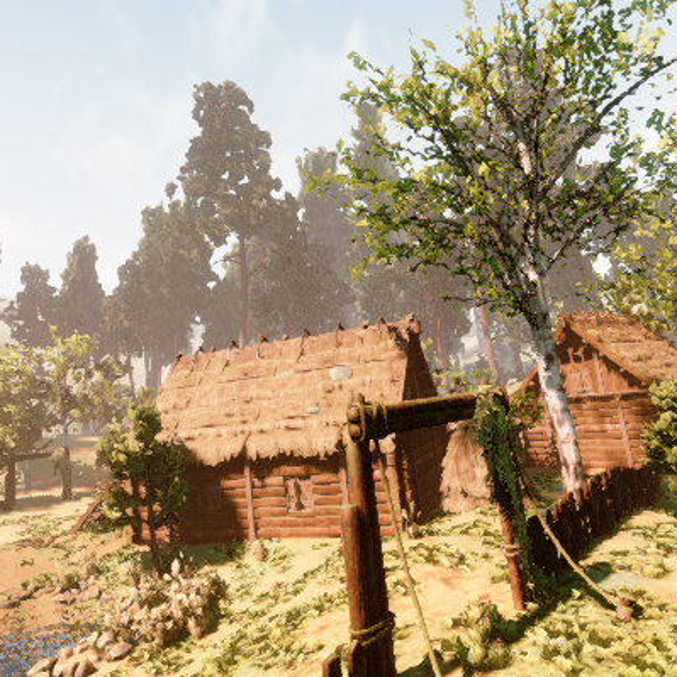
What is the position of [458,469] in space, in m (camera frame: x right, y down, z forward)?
(4.17, 4.46, 19.30)

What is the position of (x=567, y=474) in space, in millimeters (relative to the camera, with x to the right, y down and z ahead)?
(6294, 3676, 15325)

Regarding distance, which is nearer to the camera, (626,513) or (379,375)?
(626,513)

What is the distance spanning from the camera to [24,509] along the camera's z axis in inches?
1490

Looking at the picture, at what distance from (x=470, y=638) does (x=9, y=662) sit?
48.9 ft

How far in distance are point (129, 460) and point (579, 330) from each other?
22.3 meters

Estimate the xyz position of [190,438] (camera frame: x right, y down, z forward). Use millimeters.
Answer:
(-6171, 4098, 23040)

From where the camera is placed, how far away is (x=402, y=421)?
7.92 metres

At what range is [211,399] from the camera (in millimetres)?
24317

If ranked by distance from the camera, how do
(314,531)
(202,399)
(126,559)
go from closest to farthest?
1. (314,531)
2. (126,559)
3. (202,399)

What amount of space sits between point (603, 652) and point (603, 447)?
74.2 ft

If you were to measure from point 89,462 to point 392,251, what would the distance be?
58274 mm

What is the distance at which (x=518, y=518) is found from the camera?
31.6 ft

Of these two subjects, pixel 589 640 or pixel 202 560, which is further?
pixel 202 560

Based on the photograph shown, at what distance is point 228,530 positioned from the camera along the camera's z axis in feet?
72.0

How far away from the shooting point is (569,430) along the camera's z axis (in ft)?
50.4

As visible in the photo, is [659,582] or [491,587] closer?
[659,582]

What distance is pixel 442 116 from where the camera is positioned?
54.9 ft

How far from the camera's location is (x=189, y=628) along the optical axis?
15.4 m

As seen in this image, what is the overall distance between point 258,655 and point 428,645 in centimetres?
480

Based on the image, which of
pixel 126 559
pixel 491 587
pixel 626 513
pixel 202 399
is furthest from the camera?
pixel 202 399

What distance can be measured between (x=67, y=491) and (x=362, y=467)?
41040 mm

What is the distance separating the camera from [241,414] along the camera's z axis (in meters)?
23.0
